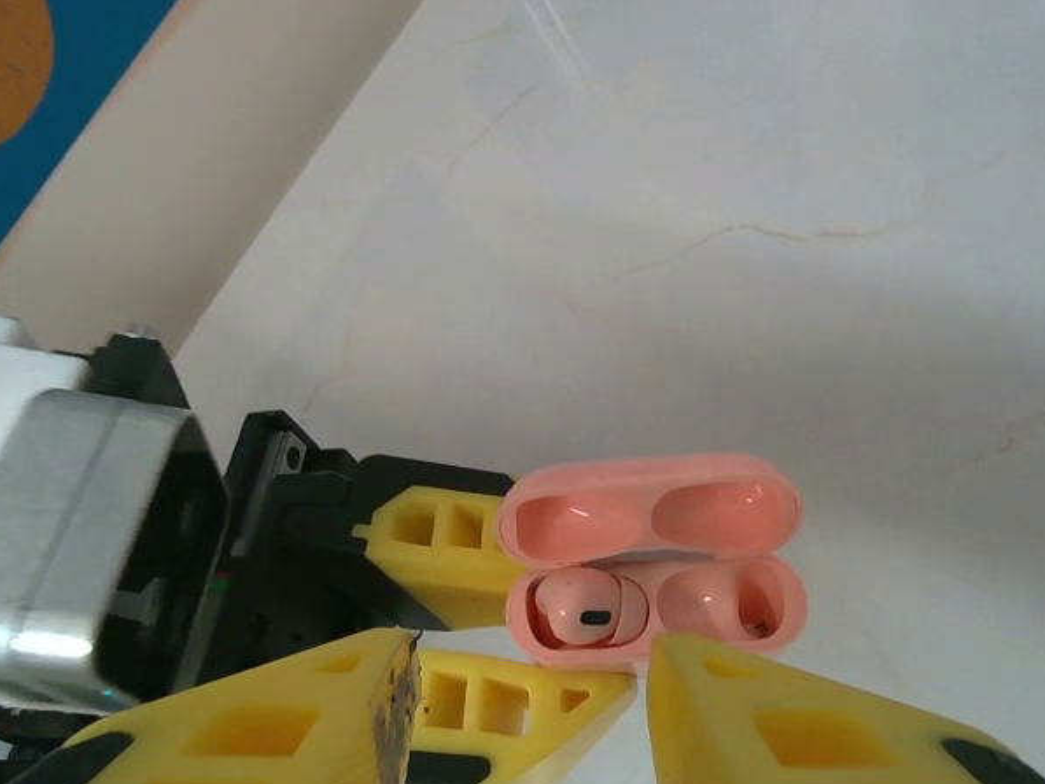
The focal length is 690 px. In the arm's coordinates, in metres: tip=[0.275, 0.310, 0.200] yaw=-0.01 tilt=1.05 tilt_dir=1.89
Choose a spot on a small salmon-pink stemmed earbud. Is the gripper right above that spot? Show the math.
Small salmon-pink stemmed earbud: at (589, 608)
Spot straight below the gripper: (793, 740)
Offset right in the image ~ -0.010 m
Offset up in the image ~ 0.017 m
Image right, in the arm's axes = (cos(yaw), sin(yaw)) = (cos(-0.01), sin(-0.01)) = (1.000, -0.010)
Image up, in the arm's axes = (-sin(yaw), cos(yaw)) = (0.010, 1.000)
Move = offset right * image right + offset up * image up = -0.010 * (1.000, -0.010) + 0.017 * (0.010, 1.000) = (-0.010, 0.017) m
Goal = tip + move = (0.275, 0.310) + (-0.010, 0.017) = (0.265, 0.327) m
Distance to move = sqrt((-0.010)**2 + 0.017**2) = 0.01972 m
Lined up (within 0.02 m)? 0.01972 < 0.02, so yes
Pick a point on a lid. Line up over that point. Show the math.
Lid: at (722, 504)
Spot straight below the gripper: (793, 740)
Offset right in the image ~ 0.018 m (as if seen from straight overhead; perspective puts the point's pixel left of the landing spot)
Offset up in the image ~ 0.035 m
Image right, in the arm's axes = (cos(yaw), sin(yaw)) = (cos(-0.01), sin(-0.01)) = (1.000, -0.010)
Image up, in the arm's axes = (-sin(yaw), cos(yaw)) = (0.010, 1.000)
Move = offset right * image right + offset up * image up = 0.018 * (1.000, -0.010) + 0.035 * (0.010, 1.000) = (0.018, 0.035) m
Goal = tip + move = (0.275, 0.310) + (0.018, 0.035) = (0.293, 0.345) m
Distance to move = sqrt(0.018**2 + 0.035**2) = 0.039 m
Lined up to begin with (within 0.02 m)? 0.039 >= 0.02, so no
